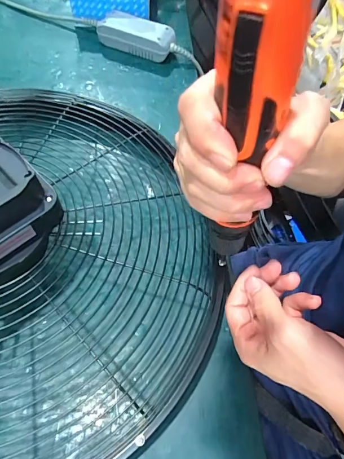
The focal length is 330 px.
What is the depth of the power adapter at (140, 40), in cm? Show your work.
Endpoints: (96, 23), (170, 47)
Real size ≈ 12.8 cm
Apparent size = √((170 - 96)² + (47 - 23)²) = 78 px
Distance = focal length · real size / apparent size = 330 · 12.8 / 78 = 54.2 cm
